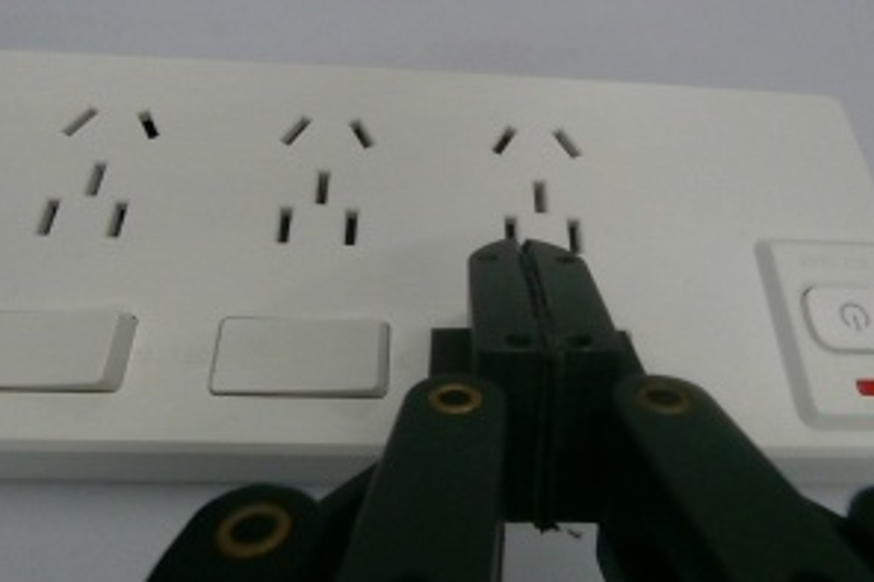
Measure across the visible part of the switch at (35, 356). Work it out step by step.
Real span ~ 1.4 cm
Endpoints: (35, 311), (35, 391)
Span in pixels = 391 - 311 = 80 px
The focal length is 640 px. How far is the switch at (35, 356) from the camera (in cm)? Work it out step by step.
Depth = focal length * real span / span in pixels = 640 * 1.4 / 80 = 11.2 cm
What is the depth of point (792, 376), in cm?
11.6
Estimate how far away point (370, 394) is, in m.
0.108
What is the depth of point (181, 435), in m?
0.103
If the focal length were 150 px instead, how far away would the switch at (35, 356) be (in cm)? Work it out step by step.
Depth = focal length * real span / span in pixels = 150 * 1.4 / 80 = 2.6 cm
